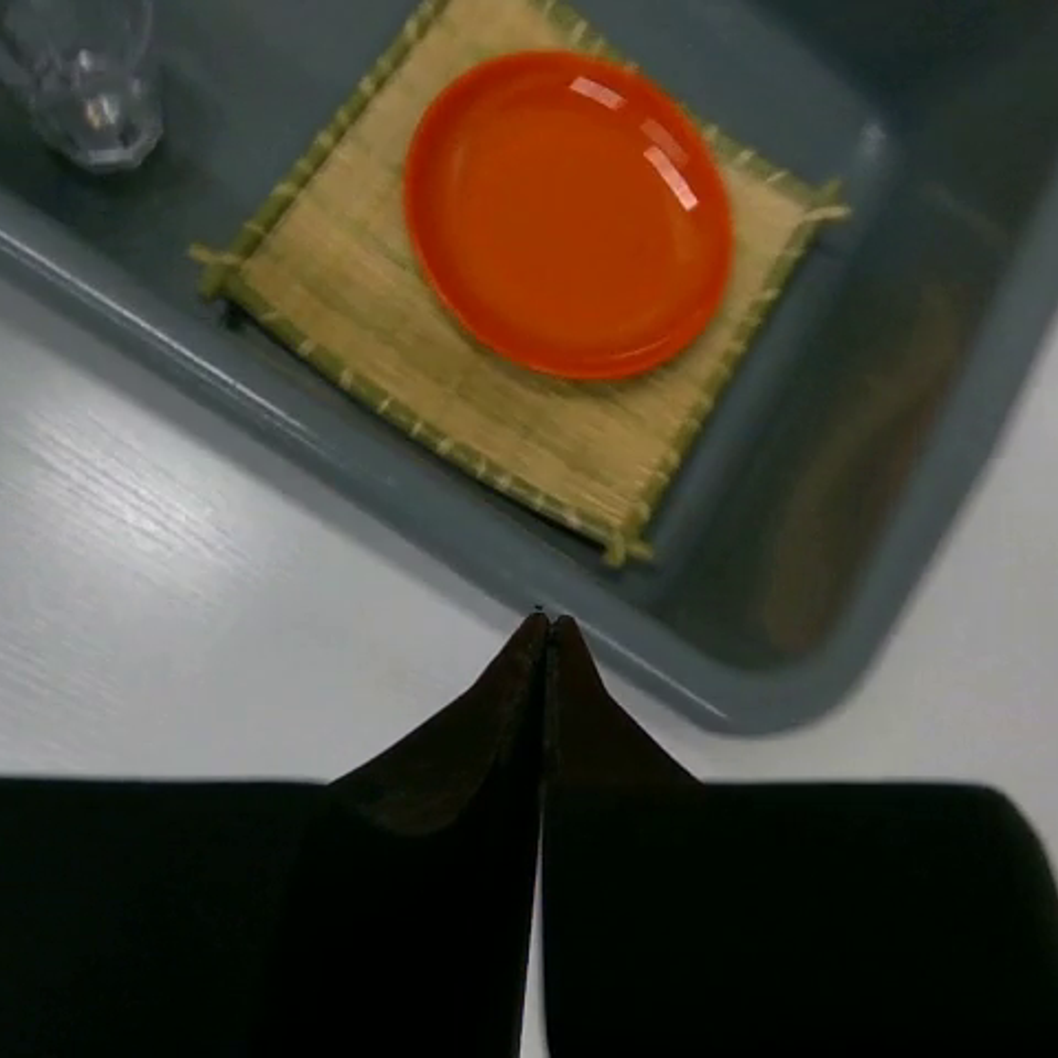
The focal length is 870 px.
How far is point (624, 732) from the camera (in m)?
0.092
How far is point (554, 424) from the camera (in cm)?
39.3
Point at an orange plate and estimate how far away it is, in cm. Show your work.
Location: (569, 208)
Edge pixels: (452, 82), (684, 348)
Size in the image = √((684 - 452)² + (348 - 82)²) = 353 px
Physical size ≈ 15.7 cm
Distance = focal length · physical size / size in the image = 870 · 15.7 / 353 = 38.7 cm
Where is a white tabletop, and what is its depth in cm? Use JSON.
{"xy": [124, 618], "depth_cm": 34.5}
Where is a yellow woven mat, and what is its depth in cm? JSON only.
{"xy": [355, 298], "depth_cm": 37.3}
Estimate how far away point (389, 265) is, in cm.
38.2
